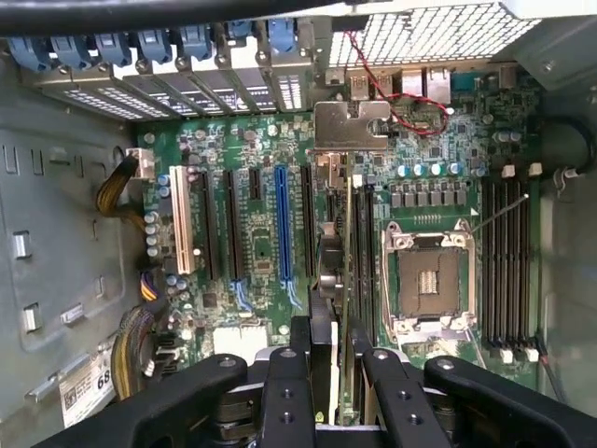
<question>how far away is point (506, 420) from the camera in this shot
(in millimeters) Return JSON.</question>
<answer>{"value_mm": 85}</answer>
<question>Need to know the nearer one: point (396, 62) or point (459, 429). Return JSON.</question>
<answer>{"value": "point (459, 429)"}</answer>
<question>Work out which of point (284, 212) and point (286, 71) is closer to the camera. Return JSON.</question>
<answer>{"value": "point (286, 71)"}</answer>
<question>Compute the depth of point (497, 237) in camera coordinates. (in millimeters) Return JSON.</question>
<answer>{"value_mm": 291}</answer>
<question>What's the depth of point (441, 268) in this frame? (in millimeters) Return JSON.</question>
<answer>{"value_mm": 297}</answer>
